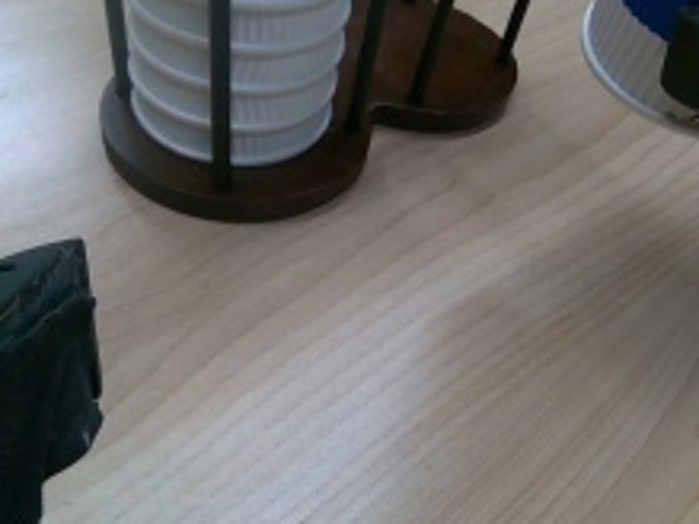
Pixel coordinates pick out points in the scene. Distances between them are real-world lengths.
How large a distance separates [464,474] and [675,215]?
168 mm

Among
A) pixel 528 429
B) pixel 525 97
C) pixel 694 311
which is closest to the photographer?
pixel 528 429

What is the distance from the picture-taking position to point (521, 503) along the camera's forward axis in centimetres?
19.7

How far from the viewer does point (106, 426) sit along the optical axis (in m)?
0.19

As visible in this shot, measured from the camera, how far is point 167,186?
245 millimetres

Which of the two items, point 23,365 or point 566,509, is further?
point 566,509

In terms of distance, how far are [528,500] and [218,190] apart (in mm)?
144

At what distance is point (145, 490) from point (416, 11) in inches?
10.76

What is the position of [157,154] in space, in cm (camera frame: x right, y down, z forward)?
(-7.0, -3.9, 25.3)

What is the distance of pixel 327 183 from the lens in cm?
26.0

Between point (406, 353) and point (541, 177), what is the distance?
0.12 meters

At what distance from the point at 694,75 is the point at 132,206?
18.4 centimetres

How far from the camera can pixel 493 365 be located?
0.23 metres

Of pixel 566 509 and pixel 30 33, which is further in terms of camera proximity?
pixel 30 33

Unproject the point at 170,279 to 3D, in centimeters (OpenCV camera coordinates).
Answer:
(-5.9, 0.6, 23.1)

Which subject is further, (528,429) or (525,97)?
(525,97)

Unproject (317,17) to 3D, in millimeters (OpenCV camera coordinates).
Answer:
(-10, -79, 225)

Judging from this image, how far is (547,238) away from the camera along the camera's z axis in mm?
275

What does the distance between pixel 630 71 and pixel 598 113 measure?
0.16 m

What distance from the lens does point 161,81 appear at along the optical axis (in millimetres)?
238

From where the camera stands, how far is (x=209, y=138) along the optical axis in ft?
0.81

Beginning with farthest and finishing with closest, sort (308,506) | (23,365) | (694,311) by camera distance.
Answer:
(694,311)
(308,506)
(23,365)

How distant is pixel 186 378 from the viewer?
0.21 metres
